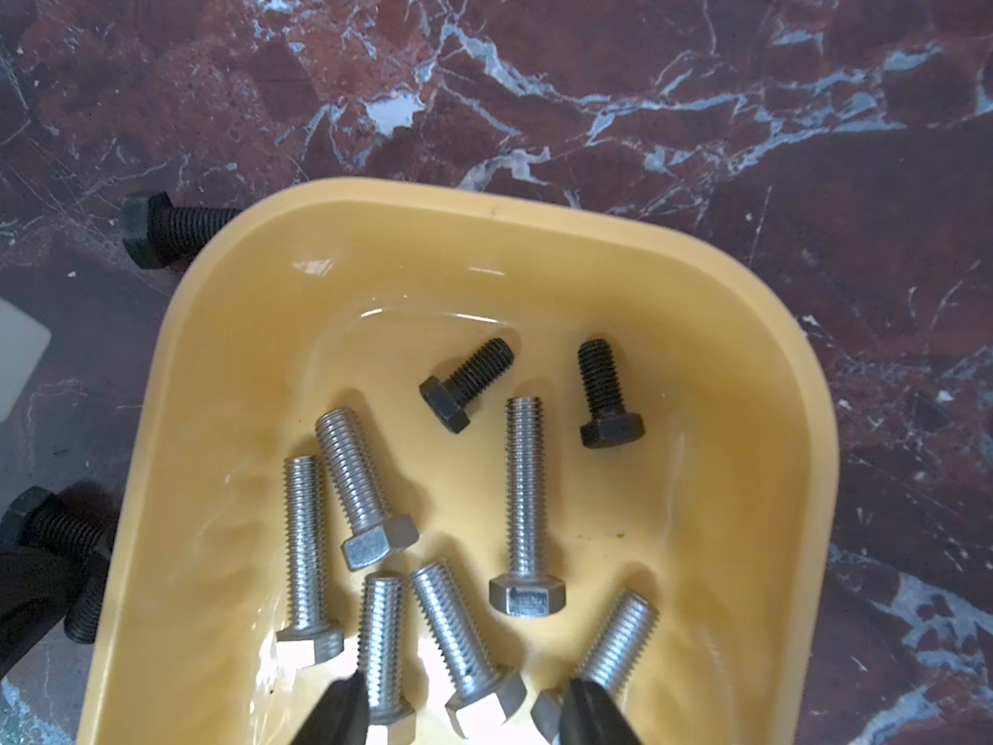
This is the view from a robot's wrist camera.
Which way is the silver bolt at (528,594), left or right of the gripper jaws?
right

Along the approach vector, what's the offset from the TCP to the shallow yellow plastic storage box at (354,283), in cm? A rough figure will do. Digits only.
11

Please state the horizontal and vertical adjustment that aligns the gripper's axis with the black bolt at (449,396). I need it in cm. A rough figure will do. Digits only. Count right and down as positive.
0, -1

The silver bolt at (528,594): how far in front of the fingers, along the direction the hand points, in cm? A rough figure will do. Digits only.
6

What planar move lines the claw up with the shallow yellow plastic storage box, no forward motion, in cm? A rough figure will do. Digits only. Positive means right and down.
-4, -4

How deep is the black bolt at (449,396) relative to the fingertips, in the gripper's pointing direction, in cm? A rough figure will do. Digits only.
9

